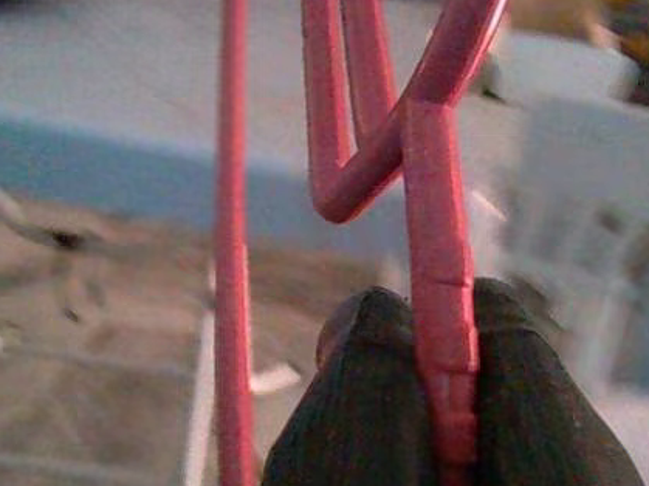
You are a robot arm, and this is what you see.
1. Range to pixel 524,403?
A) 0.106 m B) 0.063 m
B)
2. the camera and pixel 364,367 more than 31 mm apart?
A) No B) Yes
B)
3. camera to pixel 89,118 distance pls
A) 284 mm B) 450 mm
A)
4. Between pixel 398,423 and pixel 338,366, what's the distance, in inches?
0.4 in
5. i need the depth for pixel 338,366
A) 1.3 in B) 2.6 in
B)
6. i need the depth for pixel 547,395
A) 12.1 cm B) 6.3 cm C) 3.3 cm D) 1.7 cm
B)
